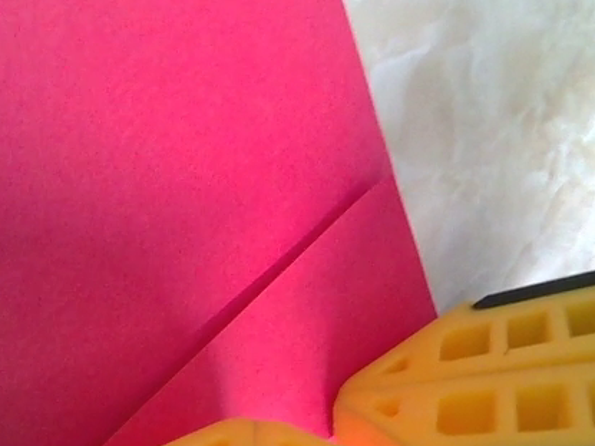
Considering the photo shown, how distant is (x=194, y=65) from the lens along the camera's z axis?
89 millimetres

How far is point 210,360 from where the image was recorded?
98 mm

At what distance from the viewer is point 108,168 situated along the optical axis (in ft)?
0.27

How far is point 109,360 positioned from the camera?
85mm

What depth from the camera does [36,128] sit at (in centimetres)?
7.3

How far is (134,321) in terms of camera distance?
87mm

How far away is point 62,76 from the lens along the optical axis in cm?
7.5

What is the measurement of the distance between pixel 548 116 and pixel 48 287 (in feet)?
0.50

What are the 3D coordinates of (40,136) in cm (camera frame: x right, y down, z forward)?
(-3.4, -1.2, 7.4)

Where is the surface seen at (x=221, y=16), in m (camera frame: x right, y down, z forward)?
(-0.012, -0.033, 0.091)

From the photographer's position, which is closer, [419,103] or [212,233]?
[212,233]

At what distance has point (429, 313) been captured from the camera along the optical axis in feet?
0.47

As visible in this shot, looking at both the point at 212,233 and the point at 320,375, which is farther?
the point at 320,375

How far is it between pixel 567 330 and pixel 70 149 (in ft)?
0.29

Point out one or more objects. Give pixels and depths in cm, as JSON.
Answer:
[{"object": "paper", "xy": [88, 138], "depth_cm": 7.8}]

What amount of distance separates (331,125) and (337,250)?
0.03 m

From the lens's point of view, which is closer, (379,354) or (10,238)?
(10,238)
